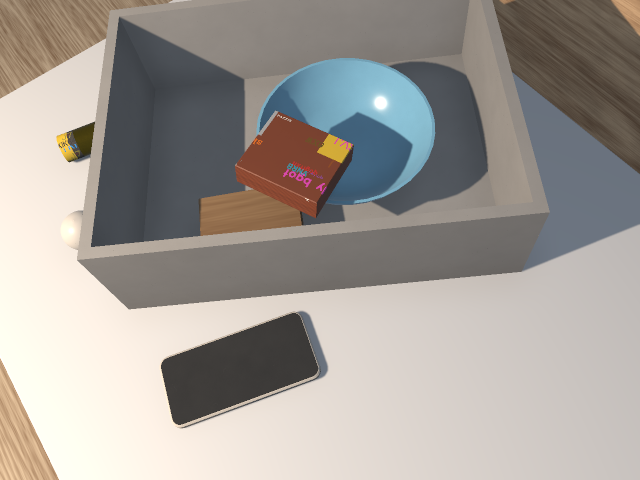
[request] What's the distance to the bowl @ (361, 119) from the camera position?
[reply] Roughly 68.1cm.
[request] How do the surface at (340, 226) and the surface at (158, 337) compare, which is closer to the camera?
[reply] The surface at (340, 226).
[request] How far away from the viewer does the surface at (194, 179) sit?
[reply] Roughly 69.6cm.
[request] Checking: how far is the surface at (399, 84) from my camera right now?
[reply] Roughly 65.4cm.
